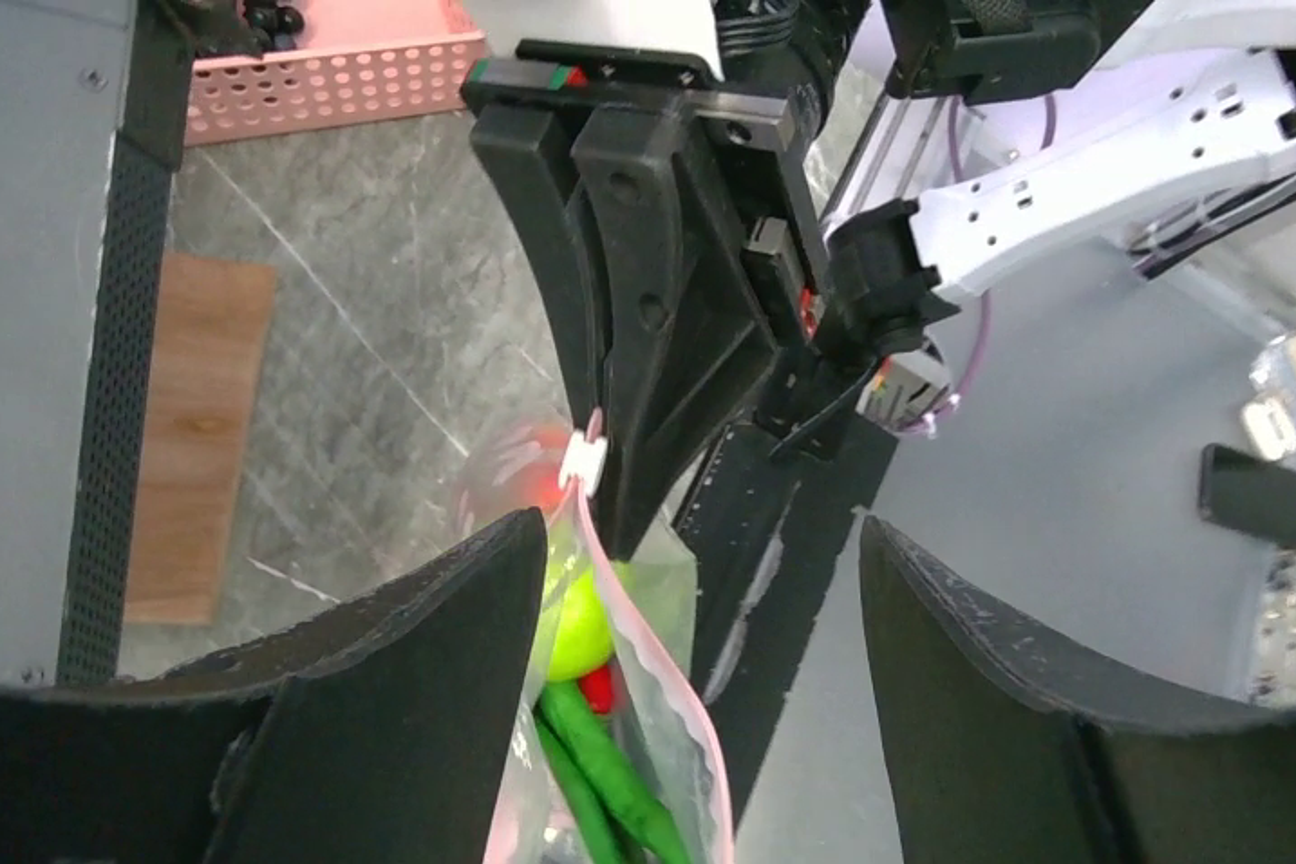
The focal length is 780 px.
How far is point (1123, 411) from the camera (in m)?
0.699
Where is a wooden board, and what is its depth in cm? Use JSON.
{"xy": [212, 293], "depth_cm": 48.0}
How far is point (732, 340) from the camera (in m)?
0.222
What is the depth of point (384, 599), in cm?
9.8
